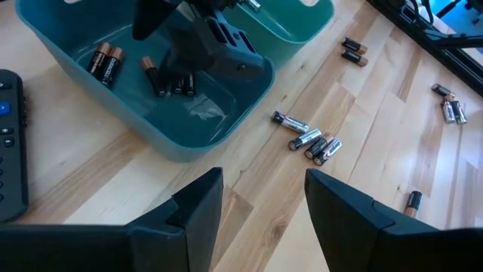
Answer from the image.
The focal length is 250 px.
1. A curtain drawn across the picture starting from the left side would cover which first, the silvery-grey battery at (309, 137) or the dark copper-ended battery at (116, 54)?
the dark copper-ended battery
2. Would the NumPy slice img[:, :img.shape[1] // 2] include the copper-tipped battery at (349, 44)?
no
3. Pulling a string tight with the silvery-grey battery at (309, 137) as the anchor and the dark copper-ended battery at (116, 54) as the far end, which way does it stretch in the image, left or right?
left
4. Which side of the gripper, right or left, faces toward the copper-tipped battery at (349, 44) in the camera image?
right
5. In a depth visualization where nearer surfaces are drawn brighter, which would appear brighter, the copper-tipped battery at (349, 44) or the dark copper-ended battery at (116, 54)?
the dark copper-ended battery
